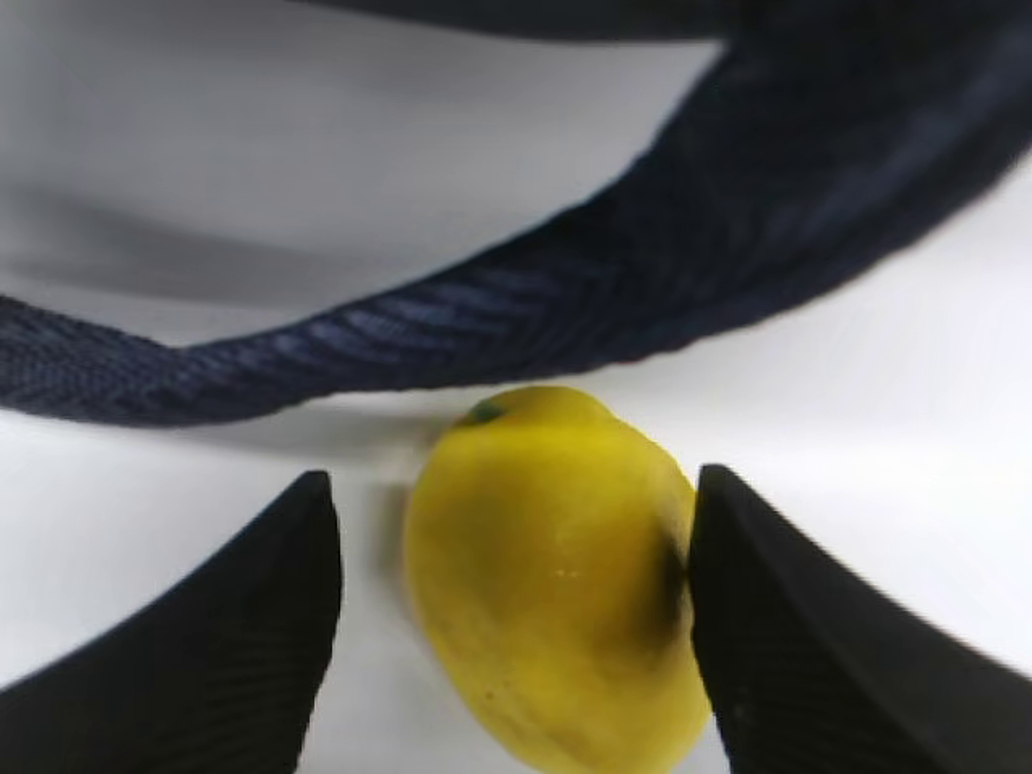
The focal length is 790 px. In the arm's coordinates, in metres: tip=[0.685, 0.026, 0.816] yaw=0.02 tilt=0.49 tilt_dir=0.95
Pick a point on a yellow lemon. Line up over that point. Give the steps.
Yellow lemon: pixel (549, 566)
Where the gripper would land: (512, 524)
Offset right in the image ≈ 0.003 m
Offset up in the image ≈ -0.004 m
Image right, in the arm's axes = (cos(yaw), sin(yaw)) = (cos(0.02), sin(0.02)) = (1.000, 0.020)
Image up, in the arm's axes = (-sin(yaw), cos(yaw)) = (-0.020, 1.000)
Move = offset right · image right + offset up · image up = 0.003 · (1.000, 0.020) + (-0.004) · (-0.020, 1.000) = (0.003, -0.004) m
Target = tip + move = (0.685, 0.026) + (0.003, -0.004) = (0.688, 0.022) m
Length of the move = √(0.003² + (-0.004)²) = 0.005 m
Lined up before the move (within 0.02 m)? 0.005 < 0.02, so yes
